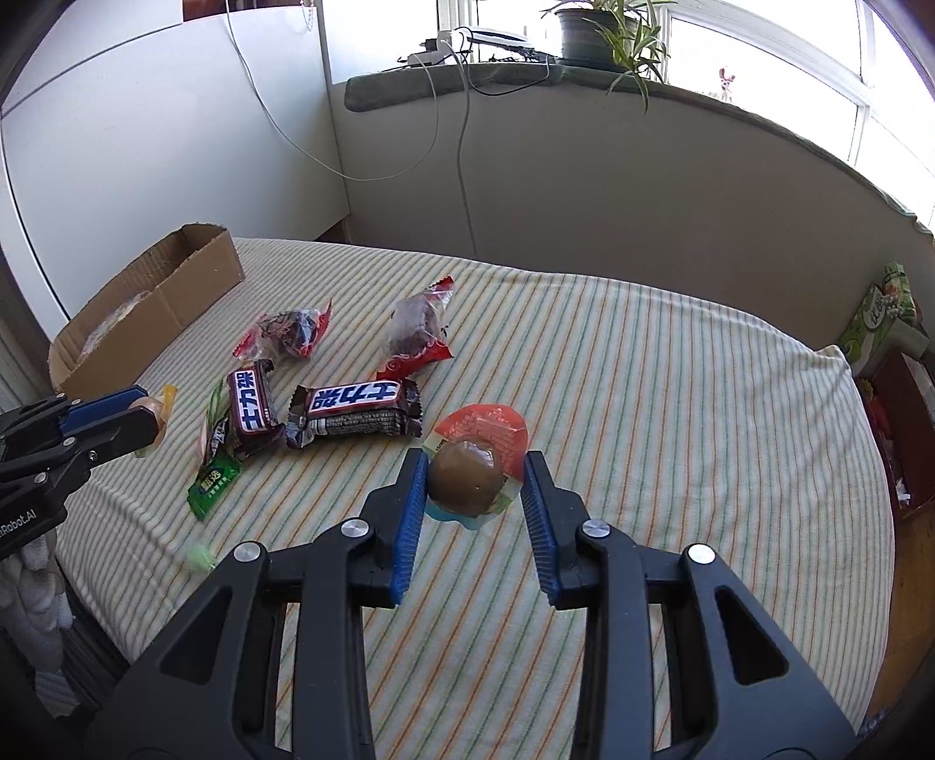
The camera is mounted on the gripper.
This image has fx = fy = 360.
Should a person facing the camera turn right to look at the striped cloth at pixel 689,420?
no

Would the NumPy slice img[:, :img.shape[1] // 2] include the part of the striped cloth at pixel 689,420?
no

